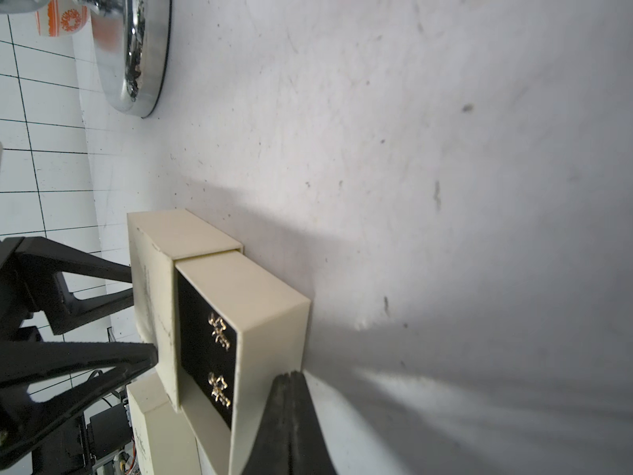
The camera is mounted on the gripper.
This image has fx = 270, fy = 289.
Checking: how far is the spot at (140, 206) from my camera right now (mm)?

It's about 252 mm away.

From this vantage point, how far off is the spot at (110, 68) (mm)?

190 mm, roughly.

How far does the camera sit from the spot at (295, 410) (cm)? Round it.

Looks like 7 cm.

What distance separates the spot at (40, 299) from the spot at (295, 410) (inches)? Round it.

About 7 in apart.

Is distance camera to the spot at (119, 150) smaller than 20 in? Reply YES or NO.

YES

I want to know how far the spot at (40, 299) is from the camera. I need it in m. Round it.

I'd say 0.15 m.

